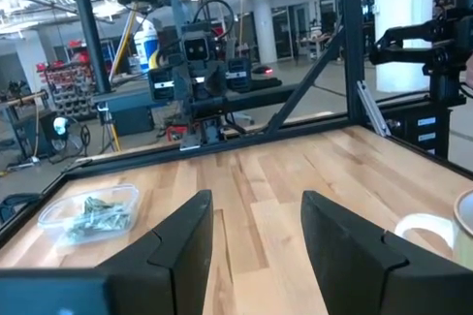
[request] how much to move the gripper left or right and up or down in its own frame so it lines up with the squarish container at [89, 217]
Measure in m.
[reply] left: 0.207; down: 0.184
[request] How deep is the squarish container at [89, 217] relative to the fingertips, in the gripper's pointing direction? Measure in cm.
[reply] 28.2
